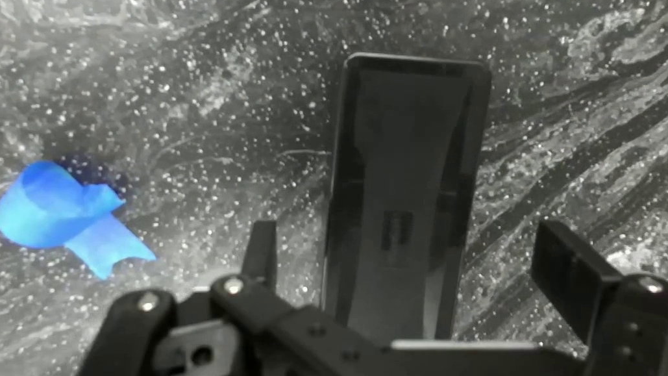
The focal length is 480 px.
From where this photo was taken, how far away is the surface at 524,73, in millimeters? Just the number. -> 178
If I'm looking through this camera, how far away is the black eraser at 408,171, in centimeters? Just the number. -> 18.5
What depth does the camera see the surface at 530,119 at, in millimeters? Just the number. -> 182
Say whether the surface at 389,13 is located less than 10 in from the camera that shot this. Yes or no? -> Yes
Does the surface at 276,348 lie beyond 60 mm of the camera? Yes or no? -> Yes
